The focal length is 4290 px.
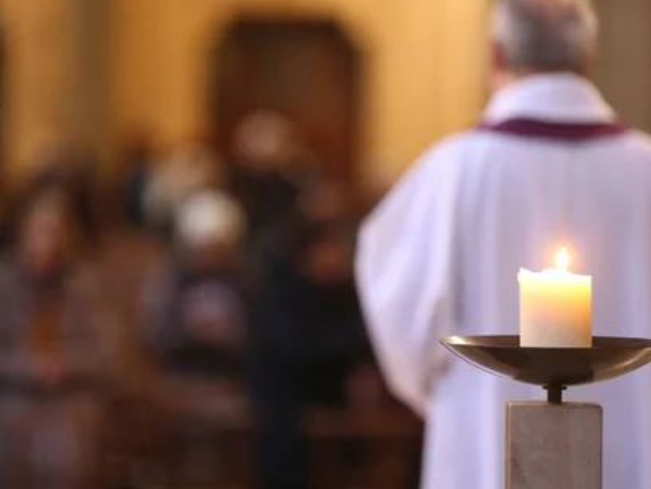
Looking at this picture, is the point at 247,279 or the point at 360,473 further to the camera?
the point at 247,279

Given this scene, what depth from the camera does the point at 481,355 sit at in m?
6.36

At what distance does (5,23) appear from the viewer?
124 feet

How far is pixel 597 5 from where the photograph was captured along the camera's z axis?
64.3 feet

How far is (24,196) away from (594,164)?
45.6 feet

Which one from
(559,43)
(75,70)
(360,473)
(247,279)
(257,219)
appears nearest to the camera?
(559,43)

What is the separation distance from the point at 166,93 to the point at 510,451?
33769 millimetres

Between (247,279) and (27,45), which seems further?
(27,45)

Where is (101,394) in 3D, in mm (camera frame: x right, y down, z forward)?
(-840, 560, 16073)

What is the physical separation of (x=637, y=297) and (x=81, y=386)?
23.4 ft

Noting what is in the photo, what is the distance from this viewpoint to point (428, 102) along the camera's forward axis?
4035cm

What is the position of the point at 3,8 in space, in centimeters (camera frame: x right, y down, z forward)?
(-284, -208, 3789)

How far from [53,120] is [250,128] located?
2225 mm

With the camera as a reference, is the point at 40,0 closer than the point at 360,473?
No

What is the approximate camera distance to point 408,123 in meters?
40.4

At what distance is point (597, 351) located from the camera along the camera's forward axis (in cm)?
619

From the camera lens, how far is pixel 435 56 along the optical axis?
40415mm

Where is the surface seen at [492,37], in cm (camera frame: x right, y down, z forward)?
(37, -46, 946)

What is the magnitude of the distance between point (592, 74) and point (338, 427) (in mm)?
3907

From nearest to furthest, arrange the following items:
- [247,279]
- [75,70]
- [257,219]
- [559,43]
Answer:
[559,43]
[247,279]
[257,219]
[75,70]

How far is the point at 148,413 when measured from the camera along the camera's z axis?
16.2 meters

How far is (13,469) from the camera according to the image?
1580 centimetres

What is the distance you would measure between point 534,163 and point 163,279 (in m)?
10.4
